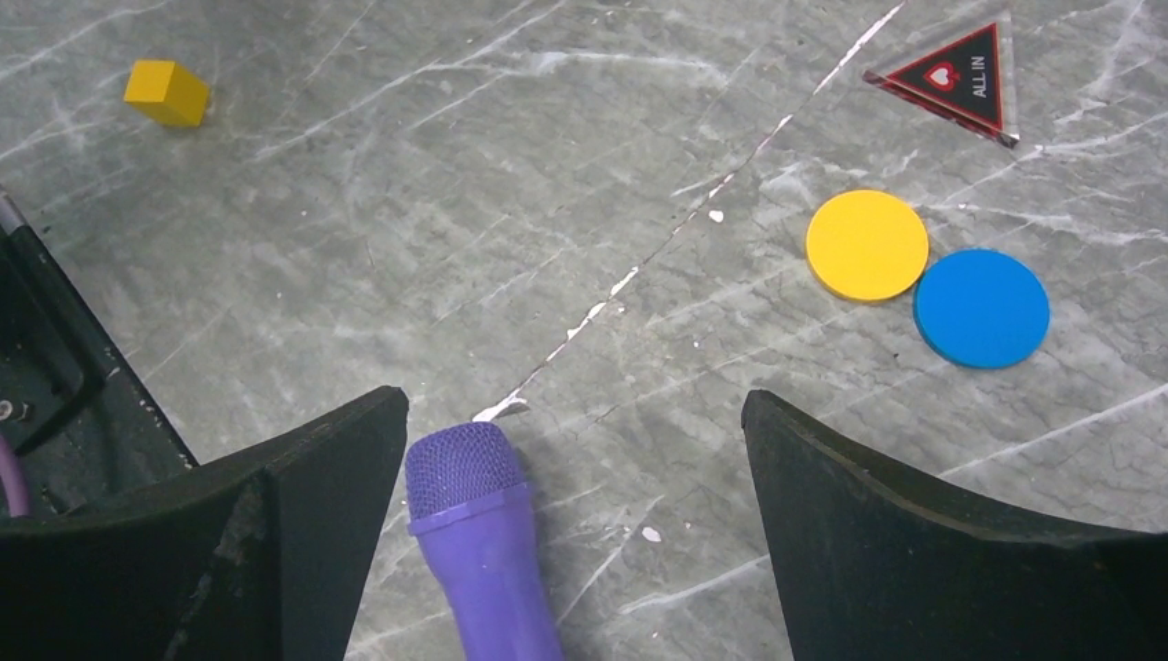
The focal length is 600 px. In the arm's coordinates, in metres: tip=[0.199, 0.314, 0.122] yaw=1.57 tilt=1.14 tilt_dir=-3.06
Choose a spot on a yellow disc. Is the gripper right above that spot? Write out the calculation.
Yellow disc: at (865, 233)
Going straight down, the gripper lands at: (628, 439)
Error right in the image ≈ 0.105 m
Error up in the image ≈ 0.086 m
Image right, in the arm's axes = (cos(yaw), sin(yaw)) = (cos(1.57), sin(1.57)) = (0.001, 1.000)
Image up, in the arm's axes = (-sin(yaw), cos(yaw)) = (-1.000, 0.001)
Move = error right * image right + error up * image up = 0.105 * (0.001, 1.000) + 0.086 * (-1.000, 0.001) = (-0.086, 0.105) m
Goal = tip + move = (0.199, 0.314) + (-0.086, 0.105) = (0.113, 0.419) m
Distance to move = sqrt((-0.086)^2 + 0.105^2) = 0.136 m
Lined up (within 0.02 m)? 0.136 >= 0.02, so no
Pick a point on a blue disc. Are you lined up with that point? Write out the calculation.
Blue disc: at (979, 303)
Going straight down, the gripper lands at: (628, 439)
Error right in the image ≈ 0.146 m
Error up in the image ≈ 0.052 m
Image right, in the arm's axes = (cos(yaw), sin(yaw)) = (cos(1.57), sin(1.57)) = (0.001, 1.000)
Image up, in the arm's axes = (-sin(yaw), cos(yaw)) = (-1.000, 0.001)
Move = error right * image right + error up * image up = 0.146 * (0.001, 1.000) + 0.052 * (-1.000, 0.001) = (-0.052, 0.146) m
Goal = tip + move = (0.199, 0.314) + (-0.052, 0.146) = (0.147, 0.460) m
Distance to move = sqrt((-0.052)^2 + 0.146^2) = 0.155 m
Lined up (within 0.02 m)? 0.155 >= 0.02, so no
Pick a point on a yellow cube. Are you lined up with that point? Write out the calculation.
Yellow cube: at (168, 95)
Going straight down, the gripper lands at: (628, 439)
Error right in the image ≈ -0.236 m
Error up in the image ≈ 0.179 m
Image right, in the arm's axes = (cos(yaw), sin(yaw)) = (cos(1.57), sin(1.57)) = (0.001, 1.000)
Image up, in the arm's axes = (-sin(yaw), cos(yaw)) = (-1.000, 0.001)
Move = error right * image right + error up * image up = -0.236 * (0.001, 1.000) + 0.179 * (-1.000, 0.001) = (-0.179, -0.236) m
Goal = tip + move = (0.199, 0.314) + (-0.179, -0.236) = (0.020, 0.078) m
Distance to move = sqrt((-0.179)^2 + (-0.236)^2) = 0.296 m
Lined up (within 0.02 m)? 0.296 >= 0.02, so no
